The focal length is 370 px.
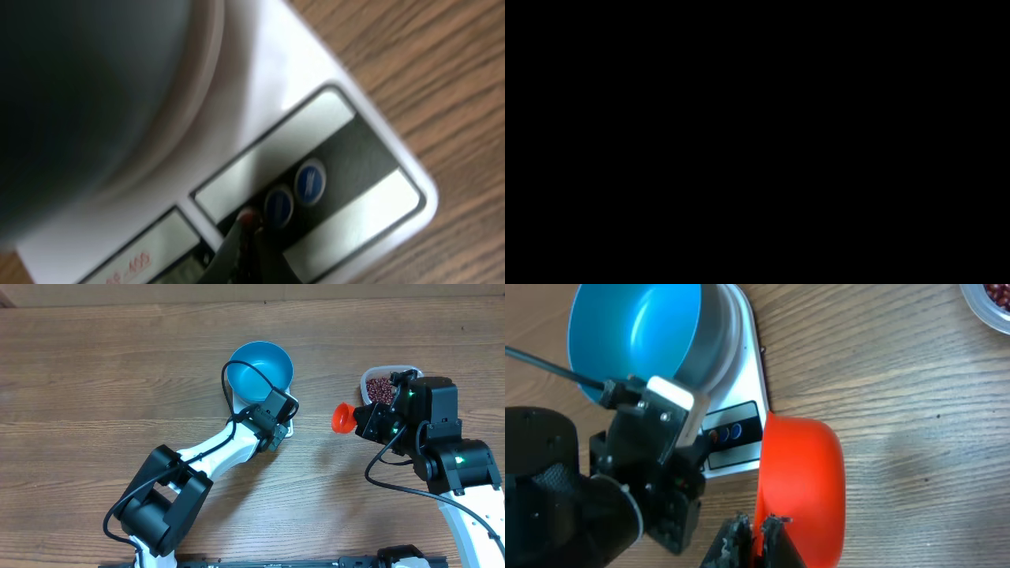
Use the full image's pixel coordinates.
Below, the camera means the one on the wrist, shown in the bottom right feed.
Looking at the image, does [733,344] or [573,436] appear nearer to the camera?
[573,436]

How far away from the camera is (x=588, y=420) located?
50.3 cm

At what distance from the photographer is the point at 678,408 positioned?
252mm

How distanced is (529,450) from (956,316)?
0.308 meters

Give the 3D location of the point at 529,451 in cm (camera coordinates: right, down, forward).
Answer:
(-10.6, 1.2, 17.6)

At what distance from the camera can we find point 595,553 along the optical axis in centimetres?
23.6

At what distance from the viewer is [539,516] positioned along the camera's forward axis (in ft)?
0.599

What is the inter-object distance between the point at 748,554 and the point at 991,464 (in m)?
0.261

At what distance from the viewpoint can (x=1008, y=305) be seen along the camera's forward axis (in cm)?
23.8

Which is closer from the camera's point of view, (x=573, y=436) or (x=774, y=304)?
(x=573, y=436)

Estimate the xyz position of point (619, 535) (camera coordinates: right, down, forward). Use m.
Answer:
(-0.091, 0.072, 0.252)

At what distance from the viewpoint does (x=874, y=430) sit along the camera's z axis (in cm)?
31.8

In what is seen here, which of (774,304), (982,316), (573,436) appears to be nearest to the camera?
(573,436)

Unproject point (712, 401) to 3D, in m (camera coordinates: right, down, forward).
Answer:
(-0.045, -0.025, 0.375)

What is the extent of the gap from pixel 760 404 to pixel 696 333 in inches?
3.72

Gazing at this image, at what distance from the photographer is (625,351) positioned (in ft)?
1.327

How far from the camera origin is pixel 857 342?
1.086 feet

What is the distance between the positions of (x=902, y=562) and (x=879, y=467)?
0.076m

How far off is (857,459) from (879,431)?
30mm

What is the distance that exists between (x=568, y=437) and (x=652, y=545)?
27.2 centimetres

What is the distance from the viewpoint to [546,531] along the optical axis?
190 millimetres

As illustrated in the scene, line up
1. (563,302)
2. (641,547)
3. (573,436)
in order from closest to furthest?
1. (573,436)
2. (641,547)
3. (563,302)

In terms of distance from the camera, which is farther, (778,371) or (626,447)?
(778,371)
